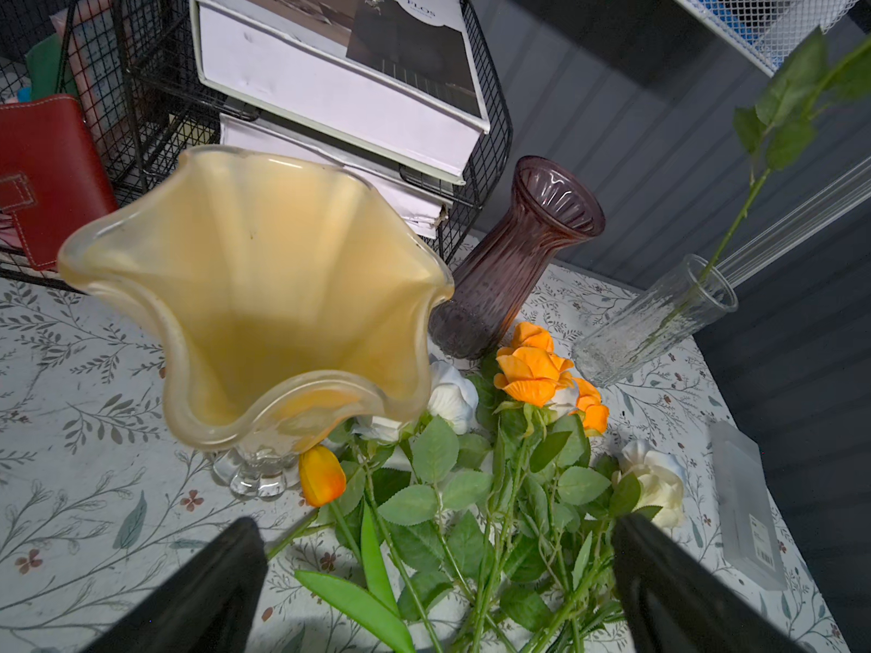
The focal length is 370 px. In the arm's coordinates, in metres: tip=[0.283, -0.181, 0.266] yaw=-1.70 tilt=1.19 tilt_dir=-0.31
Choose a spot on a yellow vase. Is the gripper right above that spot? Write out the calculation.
Yellow vase: at (263, 262)
Spot straight below the gripper: (299, 605)
Offset right in the picture ≈ -0.075 m
Offset up in the picture ≈ 0.137 m
Picture right, in the arm's axes = (cos(yaw), sin(yaw)) = (cos(-1.70), sin(-1.70)) = (-0.129, -0.992)
Picture up, in the arm's axes = (-sin(yaw), cos(yaw)) = (0.992, -0.129)
Move = offset right × picture right + offset up × picture up = -0.075 × (-0.129, -0.992) + 0.137 × (0.992, -0.129) = (0.146, 0.057) m
New position = tip + move = (0.283, -0.181) + (0.146, 0.057) = (0.429, -0.124) m
Distance to move = √(0.146² + 0.057²) = 0.157 m
Lined up (within 0.02 m)? 0.157 ≥ 0.02, so no
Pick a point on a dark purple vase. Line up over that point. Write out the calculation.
Dark purple vase: at (553, 219)
Spot straight below the gripper: (299, 605)
Offset right in the picture ≈ 0.120 m
Offset up in the picture ≈ 0.233 m
Picture right, in the arm's axes = (cos(yaw), sin(yaw)) = (cos(-1.70), sin(-1.70)) = (-0.129, -0.992)
Picture up, in the arm's axes = (-sin(yaw), cos(yaw)) = (0.992, -0.129)
Move = offset right × picture right + offset up × picture up = 0.120 × (-0.129, -0.992) + 0.233 × (0.992, -0.129) = (0.216, -0.149) m
New position = tip + move = (0.283, -0.181) + (0.216, -0.149) = (0.499, -0.330) m
Distance to move = √(0.216² + (-0.149)²) = 0.262 m
Already lined up (within 0.02 m)? 0.262 ≥ 0.02, so no
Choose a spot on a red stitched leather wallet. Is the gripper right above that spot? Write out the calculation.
Red stitched leather wallet: at (30, 143)
Spot straight below the gripper: (299, 605)
Offset right in the picture ≈ -0.255 m
Offset up in the picture ≈ 0.236 m
Picture right, in the arm's axes = (cos(yaw), sin(yaw)) = (cos(-1.70), sin(-1.70)) = (-0.129, -0.992)
Picture up, in the arm's axes = (-sin(yaw), cos(yaw)) = (0.992, -0.129)
Move = offset right × picture right + offset up × picture up = -0.255 × (-0.129, -0.992) + 0.236 × (0.992, -0.129) = (0.267, 0.223) m
New position = tip + move = (0.283, -0.181) + (0.267, 0.223) = (0.550, 0.042) m
Distance to move = √(0.267² + 0.223²) = 0.348 m
Lined up (within 0.02 m)? 0.348 ≥ 0.02, so no
